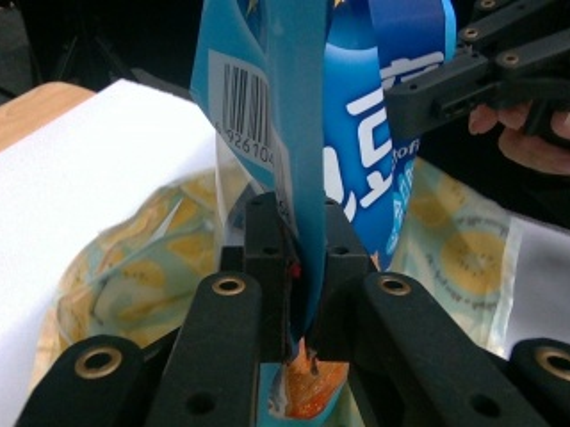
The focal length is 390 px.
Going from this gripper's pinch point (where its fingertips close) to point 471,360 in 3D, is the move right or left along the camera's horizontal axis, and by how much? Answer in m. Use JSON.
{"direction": "right", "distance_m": 0.026}

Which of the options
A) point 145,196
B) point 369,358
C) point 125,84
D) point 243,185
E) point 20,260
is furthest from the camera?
point 125,84

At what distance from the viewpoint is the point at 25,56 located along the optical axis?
160.1 cm

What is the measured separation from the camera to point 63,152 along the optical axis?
0.325m

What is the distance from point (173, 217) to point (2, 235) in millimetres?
134

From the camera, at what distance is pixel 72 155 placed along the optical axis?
32.5cm

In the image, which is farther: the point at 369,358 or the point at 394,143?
the point at 394,143

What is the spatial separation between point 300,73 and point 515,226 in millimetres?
218

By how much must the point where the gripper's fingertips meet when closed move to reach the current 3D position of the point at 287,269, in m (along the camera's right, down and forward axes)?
(0.000, 0.004, -0.031)

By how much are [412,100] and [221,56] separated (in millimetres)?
74

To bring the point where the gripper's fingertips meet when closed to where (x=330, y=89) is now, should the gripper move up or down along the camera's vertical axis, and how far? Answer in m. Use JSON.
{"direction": "up", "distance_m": 0.043}

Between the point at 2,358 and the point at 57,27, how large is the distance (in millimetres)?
1271

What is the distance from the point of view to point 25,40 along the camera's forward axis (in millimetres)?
1700

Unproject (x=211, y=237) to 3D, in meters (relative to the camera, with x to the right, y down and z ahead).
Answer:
(-0.045, 0.014, 0.229)

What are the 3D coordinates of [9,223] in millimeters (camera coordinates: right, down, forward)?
(-201, 7, 265)

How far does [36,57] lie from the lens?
3.868 ft

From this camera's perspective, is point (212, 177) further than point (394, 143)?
Yes

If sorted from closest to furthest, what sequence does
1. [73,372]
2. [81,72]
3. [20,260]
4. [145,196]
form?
[73,372], [20,260], [145,196], [81,72]

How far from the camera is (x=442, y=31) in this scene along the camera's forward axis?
14.9 centimetres

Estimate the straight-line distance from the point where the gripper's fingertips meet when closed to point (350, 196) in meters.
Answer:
0.034

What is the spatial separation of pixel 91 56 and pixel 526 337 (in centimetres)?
138.3

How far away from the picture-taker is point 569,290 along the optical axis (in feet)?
1.008

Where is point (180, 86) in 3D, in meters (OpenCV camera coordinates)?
(-0.407, -0.495, 1.473)

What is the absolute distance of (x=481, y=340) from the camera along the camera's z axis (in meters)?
0.223

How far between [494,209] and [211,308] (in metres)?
0.224

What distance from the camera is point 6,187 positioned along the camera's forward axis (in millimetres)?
286

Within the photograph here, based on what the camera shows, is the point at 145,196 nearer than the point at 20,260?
No
